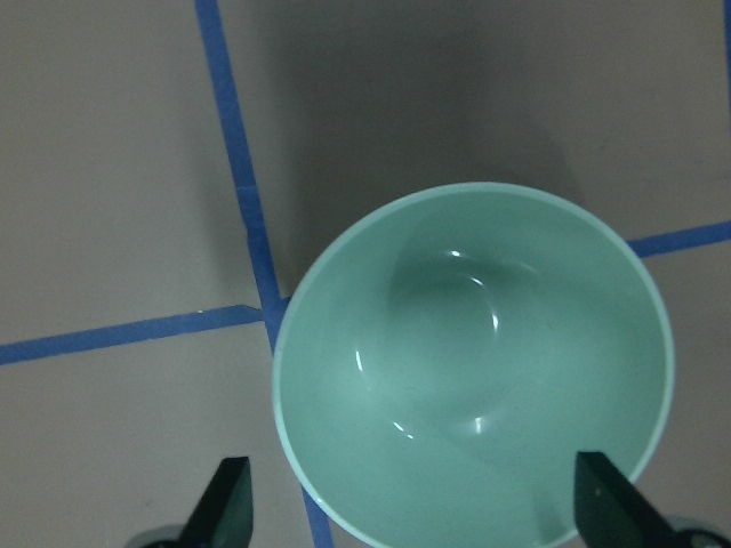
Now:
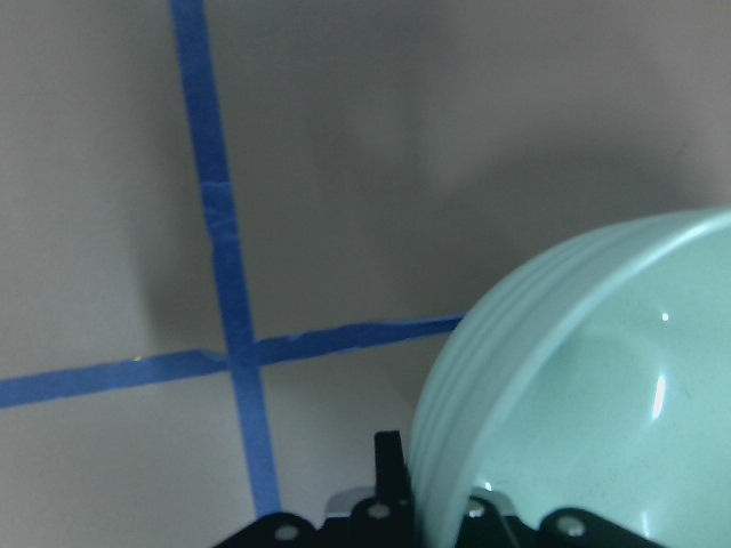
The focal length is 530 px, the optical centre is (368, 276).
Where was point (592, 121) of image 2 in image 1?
[525, 125]
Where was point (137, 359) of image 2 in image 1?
[200, 311]
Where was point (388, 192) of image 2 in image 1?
[370, 187]
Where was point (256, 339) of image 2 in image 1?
[281, 297]
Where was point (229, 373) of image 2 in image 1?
[263, 322]
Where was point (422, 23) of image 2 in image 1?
[386, 64]
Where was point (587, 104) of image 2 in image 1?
[520, 112]
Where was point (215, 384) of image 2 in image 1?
[254, 330]
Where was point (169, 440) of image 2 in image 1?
[223, 370]
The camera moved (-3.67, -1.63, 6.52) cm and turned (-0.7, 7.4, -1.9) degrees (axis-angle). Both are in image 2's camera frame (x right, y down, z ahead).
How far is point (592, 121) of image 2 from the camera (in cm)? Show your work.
Same point in image 1: (525, 125)
Lens distortion: small
With the camera's turn undone = (525, 125) rotated by (0.7, -7.4, 1.9) degrees = (458, 127)
Parallax in x = 458 - 592 = -134 px
Pixels from centre = 458 - 368 = 90 px
Depth = (focal length * move right - pixels from centre * move ahead) / parallax = (530 * (-3.67) - 90 * 6.52) / (-134) = (-1945.1 - 586.8) / (-134) = -2531.9 / (-134) = 18.9 cm
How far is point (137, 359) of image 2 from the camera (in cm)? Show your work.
Same point in image 1: (200, 311)
Lens distortion: small
With the camera's turn undone = (200, 311) rotated by (0.7, -7.4, 1.9) degrees = (120, 299)
Parallax in y = 299 - 359 = -60 px
Pixels from centre = 299 - 276 = 23 px
Depth = (focal length * move down - pixels from centre * move ahead) / parallax = (530 * (-1.63) - 23 * 6.52) / (-60) = (-863.9 - 149.96) / (-60) = -1013.86 / (-60) = 16.9 cm
